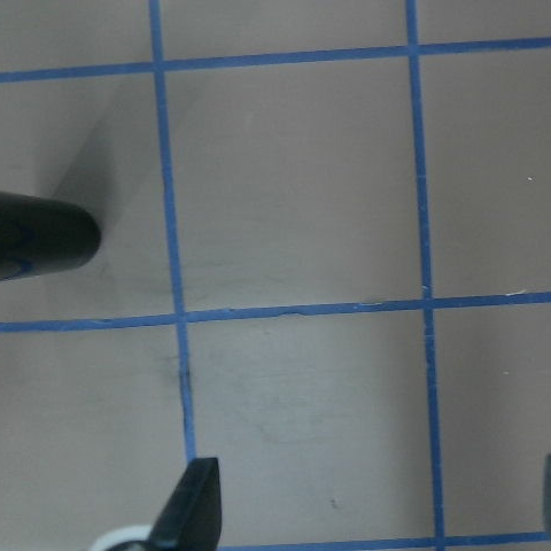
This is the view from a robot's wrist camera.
### need the TCP aimed at the bottle, camera frame up or down?
A. down B. up
B.

### How far is it, along the gripper's heading, from the fingertips to the bottle?
A. 17.1 in B. 9.1 in C. 4.8 in D. 32.2 in
B.

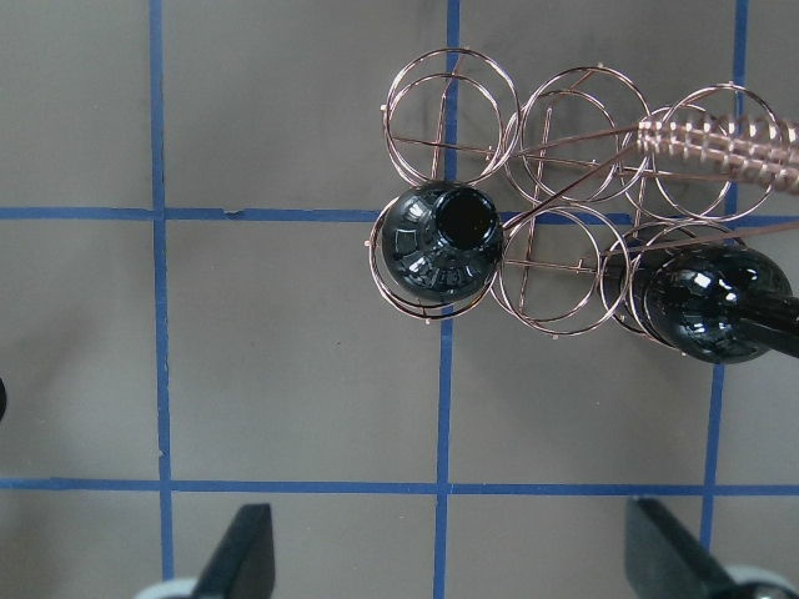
### need the TCP aimed at the bottle seen at (442, 237), camera frame up or down?
A. up B. down
A.

### How far is it, along the gripper's heading, from the fingertips to the bottle seen at (442, 237)?
A. 3.3 in B. 1.5 in
A.

